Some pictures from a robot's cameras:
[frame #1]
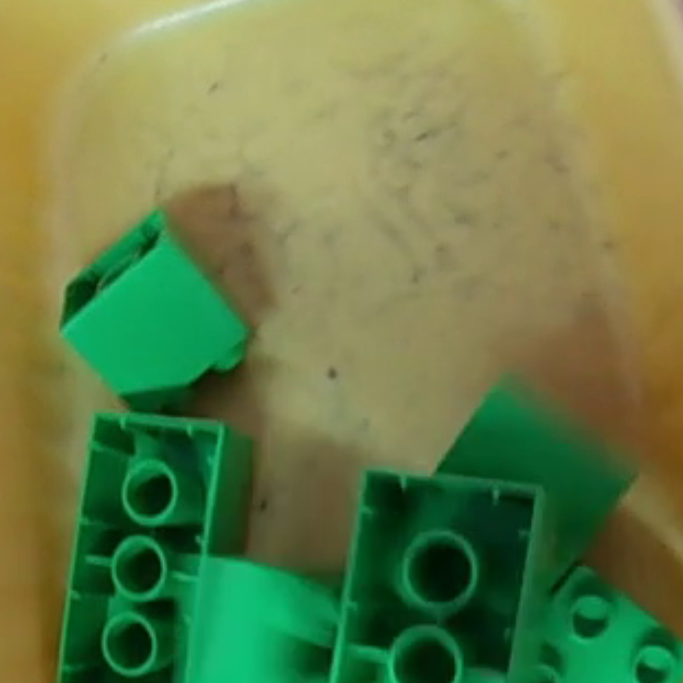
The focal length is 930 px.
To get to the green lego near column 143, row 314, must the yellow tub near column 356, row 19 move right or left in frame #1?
left
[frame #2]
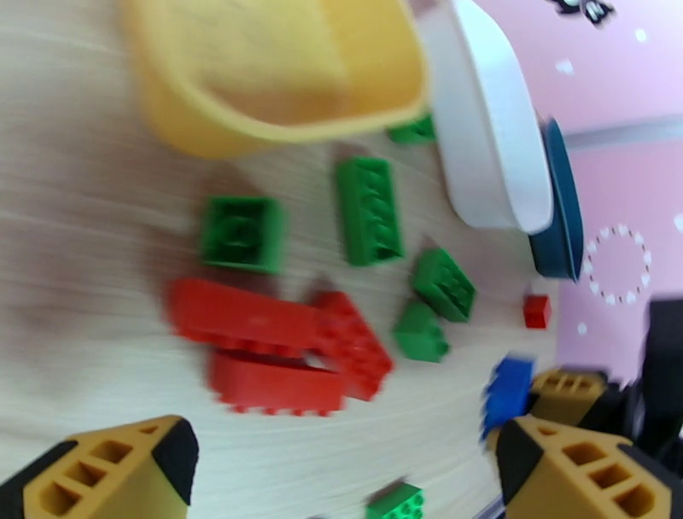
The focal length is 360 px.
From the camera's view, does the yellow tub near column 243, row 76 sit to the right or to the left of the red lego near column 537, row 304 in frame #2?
left
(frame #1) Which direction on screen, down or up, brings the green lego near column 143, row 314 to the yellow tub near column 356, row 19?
up
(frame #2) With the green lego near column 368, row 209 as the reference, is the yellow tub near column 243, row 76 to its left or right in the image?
left
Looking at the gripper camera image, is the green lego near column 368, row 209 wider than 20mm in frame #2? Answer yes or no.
yes
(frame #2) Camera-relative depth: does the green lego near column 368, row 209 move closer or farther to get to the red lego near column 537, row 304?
farther
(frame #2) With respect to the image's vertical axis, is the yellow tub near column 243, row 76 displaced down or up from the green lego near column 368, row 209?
up
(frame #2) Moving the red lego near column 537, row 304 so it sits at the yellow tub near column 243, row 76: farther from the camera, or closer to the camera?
closer
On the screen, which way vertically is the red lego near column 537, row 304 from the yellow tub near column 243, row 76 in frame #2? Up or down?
down
